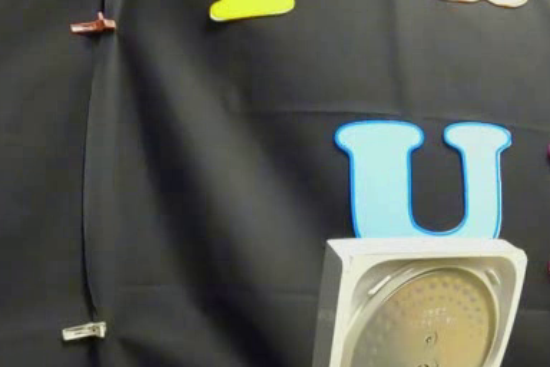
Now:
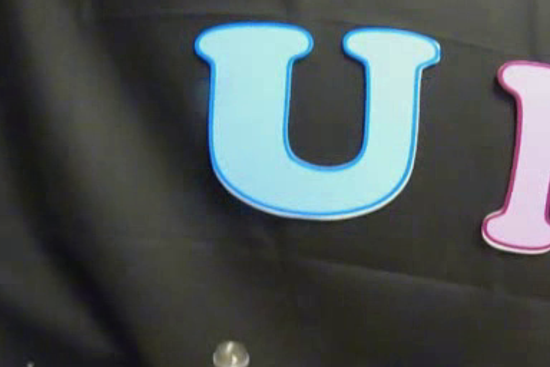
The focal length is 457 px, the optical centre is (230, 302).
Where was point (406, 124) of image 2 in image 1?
[493, 195]
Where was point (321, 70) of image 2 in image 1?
[430, 158]
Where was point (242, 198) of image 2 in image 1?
hidden
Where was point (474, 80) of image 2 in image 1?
[534, 156]
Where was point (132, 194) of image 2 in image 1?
[290, 258]
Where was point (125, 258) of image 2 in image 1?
[285, 311]
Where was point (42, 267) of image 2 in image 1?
[204, 322]
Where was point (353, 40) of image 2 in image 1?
[450, 133]
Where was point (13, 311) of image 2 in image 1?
[172, 363]
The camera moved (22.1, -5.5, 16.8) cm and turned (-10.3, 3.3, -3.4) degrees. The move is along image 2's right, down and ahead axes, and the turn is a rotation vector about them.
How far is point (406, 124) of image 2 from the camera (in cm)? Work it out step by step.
Same point in image 1: (493, 195)
Lens distortion: too large to triangulate
Estimated depth ≈ 52.6 cm
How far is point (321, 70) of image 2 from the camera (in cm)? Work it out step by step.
Same point in image 1: (430, 158)
Lens distortion: too large to triangulate
Estimated depth ≈ 53.2 cm
